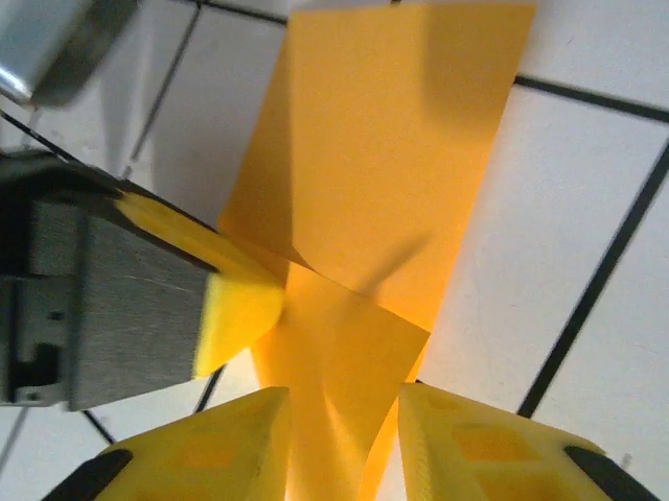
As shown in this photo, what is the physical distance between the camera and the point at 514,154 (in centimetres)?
12.6

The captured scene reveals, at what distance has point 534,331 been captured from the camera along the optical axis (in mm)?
118

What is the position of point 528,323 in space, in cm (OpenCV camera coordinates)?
(5.6, 2.0, 11.9)

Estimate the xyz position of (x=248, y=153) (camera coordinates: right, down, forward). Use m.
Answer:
(-0.036, -0.042, 0.172)

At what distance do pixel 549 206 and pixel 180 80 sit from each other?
171 millimetres

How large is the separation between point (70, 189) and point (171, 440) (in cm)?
8.3

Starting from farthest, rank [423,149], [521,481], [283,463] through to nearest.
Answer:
1. [423,149]
2. [283,463]
3. [521,481]

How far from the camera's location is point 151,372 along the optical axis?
119mm

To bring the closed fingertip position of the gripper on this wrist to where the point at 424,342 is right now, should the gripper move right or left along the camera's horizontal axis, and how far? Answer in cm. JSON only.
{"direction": "right", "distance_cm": 2.6}

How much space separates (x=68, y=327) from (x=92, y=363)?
0.012 meters

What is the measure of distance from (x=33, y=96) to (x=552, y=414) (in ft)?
0.503

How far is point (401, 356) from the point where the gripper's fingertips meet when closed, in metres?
0.043

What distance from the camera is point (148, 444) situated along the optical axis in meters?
0.067

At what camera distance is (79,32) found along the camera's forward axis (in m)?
0.091

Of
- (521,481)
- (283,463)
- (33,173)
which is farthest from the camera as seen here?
(33,173)

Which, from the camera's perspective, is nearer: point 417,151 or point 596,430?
point 596,430

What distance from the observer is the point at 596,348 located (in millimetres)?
110

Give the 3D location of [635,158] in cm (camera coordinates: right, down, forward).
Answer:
(8.2, -2.7, 11.2)

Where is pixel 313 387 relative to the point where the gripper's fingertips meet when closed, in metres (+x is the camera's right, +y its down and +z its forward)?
(-0.009, 0.011, 0.046)

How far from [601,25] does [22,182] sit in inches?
6.49

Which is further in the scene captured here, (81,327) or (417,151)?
(417,151)

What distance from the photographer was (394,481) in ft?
0.424

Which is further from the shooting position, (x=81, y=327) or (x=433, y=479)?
(x=81, y=327)

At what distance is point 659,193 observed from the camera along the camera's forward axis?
0.109 meters

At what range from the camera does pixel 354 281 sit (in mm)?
143

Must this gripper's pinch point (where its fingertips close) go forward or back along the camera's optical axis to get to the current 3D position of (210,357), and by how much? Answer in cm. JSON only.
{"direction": "forward", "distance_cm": 3.1}

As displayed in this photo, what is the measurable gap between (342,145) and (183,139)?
83mm
